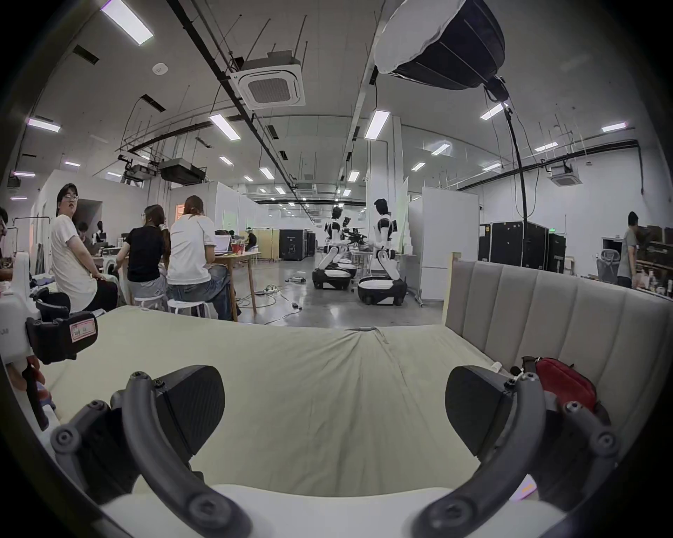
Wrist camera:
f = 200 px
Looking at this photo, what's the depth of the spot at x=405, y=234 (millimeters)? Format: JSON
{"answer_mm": 3359}
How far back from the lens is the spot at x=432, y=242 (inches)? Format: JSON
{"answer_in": 106.0}
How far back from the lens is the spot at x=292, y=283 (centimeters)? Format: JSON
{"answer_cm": 405.6}
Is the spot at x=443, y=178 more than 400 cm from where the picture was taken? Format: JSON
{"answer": true}
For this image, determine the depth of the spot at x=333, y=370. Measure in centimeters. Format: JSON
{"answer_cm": 57.8}
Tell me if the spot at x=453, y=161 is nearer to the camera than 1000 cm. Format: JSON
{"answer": true}
